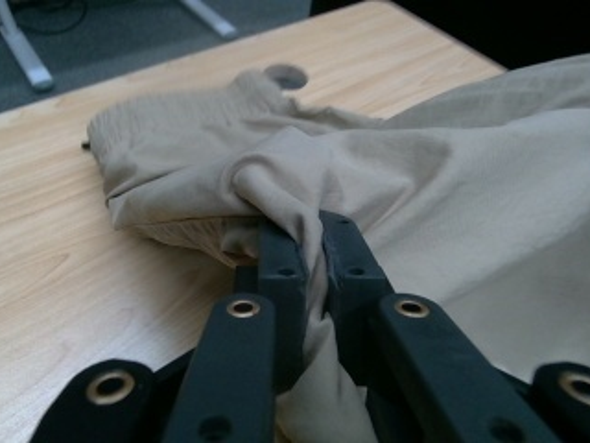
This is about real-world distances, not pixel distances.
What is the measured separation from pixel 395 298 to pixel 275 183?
4.5cm

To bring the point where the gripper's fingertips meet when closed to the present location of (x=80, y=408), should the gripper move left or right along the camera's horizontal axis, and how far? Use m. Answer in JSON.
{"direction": "left", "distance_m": 0.030}

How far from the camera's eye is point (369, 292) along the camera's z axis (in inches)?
3.25

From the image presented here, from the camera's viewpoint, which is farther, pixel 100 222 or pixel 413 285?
pixel 100 222

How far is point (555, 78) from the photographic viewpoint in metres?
0.199

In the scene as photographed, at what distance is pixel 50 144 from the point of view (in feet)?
1.079

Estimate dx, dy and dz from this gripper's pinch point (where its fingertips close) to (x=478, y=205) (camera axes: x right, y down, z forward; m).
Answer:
(0.064, -0.013, 0.032)

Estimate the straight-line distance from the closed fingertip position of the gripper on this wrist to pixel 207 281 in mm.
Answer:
177

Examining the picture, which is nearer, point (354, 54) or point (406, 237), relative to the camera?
point (406, 237)

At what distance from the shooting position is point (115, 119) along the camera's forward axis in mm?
290

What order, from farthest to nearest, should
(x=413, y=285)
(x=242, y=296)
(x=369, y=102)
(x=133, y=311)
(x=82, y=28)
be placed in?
(x=82, y=28) → (x=369, y=102) → (x=133, y=311) → (x=413, y=285) → (x=242, y=296)

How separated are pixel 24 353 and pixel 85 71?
1.454 metres

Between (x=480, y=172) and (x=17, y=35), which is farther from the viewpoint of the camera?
(x=17, y=35)

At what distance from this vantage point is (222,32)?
1.652 meters

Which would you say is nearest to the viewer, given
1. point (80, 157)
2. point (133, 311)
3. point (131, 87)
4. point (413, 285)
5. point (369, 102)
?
point (413, 285)

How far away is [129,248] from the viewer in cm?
28.2

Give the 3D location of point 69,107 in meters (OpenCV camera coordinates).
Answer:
(-0.212, -0.107, 0.359)

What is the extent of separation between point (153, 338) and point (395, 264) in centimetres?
17.7

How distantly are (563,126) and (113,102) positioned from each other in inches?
14.05

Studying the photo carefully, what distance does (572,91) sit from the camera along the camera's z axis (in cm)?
19.3

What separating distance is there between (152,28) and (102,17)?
223mm

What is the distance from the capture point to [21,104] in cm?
124.8

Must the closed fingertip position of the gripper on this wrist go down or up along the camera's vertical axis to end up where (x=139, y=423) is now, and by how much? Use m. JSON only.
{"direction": "down", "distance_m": 0.019}

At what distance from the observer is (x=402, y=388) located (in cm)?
6.2

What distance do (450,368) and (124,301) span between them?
24.3 centimetres

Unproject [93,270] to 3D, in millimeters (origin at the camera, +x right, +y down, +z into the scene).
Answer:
(-140, 34, 267)

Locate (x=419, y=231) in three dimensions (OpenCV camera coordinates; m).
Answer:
(0.041, 0.003, 0.138)
